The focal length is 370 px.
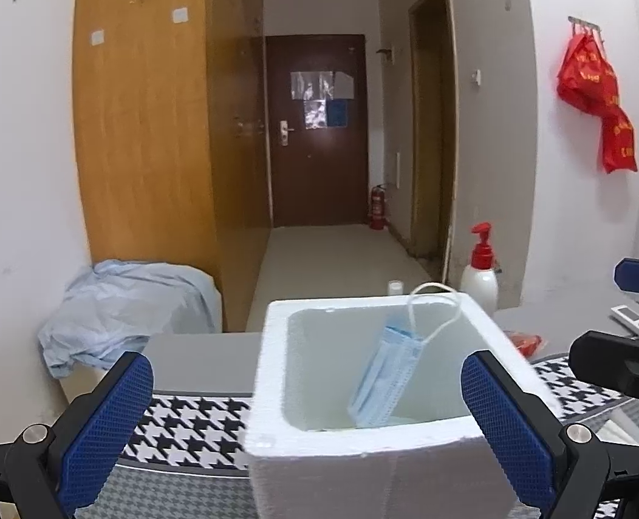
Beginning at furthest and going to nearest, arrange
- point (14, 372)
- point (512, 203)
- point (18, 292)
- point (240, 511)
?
1. point (512, 203)
2. point (18, 292)
3. point (14, 372)
4. point (240, 511)

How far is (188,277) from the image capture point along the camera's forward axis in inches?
53.44

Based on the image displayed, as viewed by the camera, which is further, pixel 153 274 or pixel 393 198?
pixel 393 198

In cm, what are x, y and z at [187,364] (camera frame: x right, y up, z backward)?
(-18.6, -15.0, -49.3)

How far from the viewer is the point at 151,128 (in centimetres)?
125.3

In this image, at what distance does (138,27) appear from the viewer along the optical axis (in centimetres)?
110.6

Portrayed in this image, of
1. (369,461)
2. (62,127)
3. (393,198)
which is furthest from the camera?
(393,198)

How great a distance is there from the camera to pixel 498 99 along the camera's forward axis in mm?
1494

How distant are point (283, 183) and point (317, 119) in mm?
762

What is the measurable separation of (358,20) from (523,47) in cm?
271.4

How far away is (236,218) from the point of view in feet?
6.102

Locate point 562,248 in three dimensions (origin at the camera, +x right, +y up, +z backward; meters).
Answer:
(1.075, 0.037, -1.401)

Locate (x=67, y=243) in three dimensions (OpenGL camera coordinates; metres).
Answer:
(-0.981, 0.053, -1.223)

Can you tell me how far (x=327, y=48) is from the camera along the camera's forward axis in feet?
11.218

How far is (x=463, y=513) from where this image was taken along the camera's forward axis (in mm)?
193

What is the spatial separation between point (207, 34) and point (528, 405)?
4.841 feet

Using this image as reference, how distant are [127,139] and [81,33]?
529 millimetres

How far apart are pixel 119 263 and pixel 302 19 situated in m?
3.216

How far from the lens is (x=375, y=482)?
170mm

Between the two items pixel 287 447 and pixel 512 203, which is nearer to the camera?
pixel 287 447

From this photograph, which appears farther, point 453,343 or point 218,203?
point 218,203

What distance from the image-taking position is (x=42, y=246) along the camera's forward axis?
105.1cm

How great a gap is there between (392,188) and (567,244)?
2.314 meters
